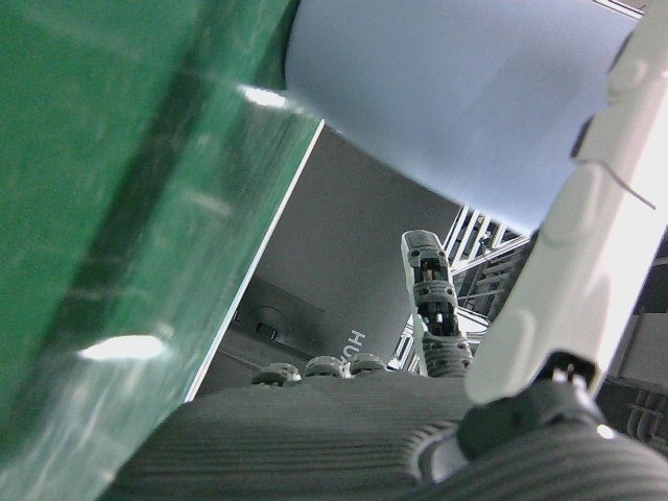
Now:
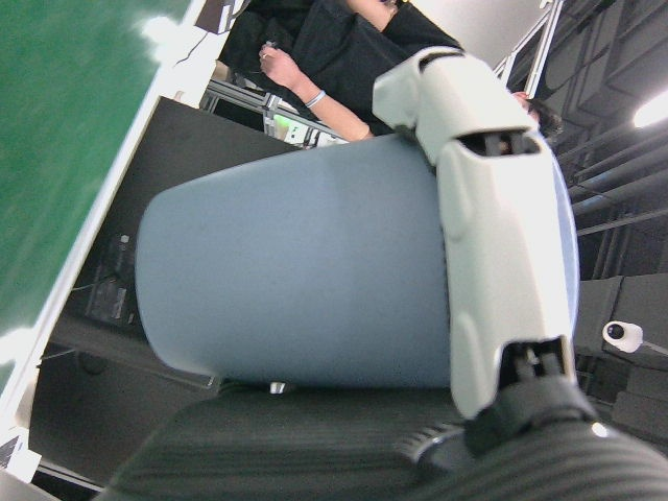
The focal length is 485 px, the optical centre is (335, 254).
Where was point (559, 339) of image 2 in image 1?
on the gripper
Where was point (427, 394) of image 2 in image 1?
on the gripper
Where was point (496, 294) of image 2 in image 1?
moved
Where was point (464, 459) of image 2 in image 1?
on the gripper
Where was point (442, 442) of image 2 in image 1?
on the gripper
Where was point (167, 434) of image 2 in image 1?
on the gripper
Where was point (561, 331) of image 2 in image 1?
on the gripper
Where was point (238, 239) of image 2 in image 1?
hidden
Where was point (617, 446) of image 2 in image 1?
on the gripper
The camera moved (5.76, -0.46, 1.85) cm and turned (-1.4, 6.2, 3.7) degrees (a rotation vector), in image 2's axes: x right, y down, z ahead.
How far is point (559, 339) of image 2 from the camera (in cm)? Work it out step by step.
Same point in image 1: it moves with the camera, so can't triangulate
Estimated depth ≈ 7.3 cm
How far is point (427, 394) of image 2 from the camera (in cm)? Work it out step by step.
Same point in image 1: it moves with the camera, so can't triangulate
Estimated depth ≈ 9.6 cm
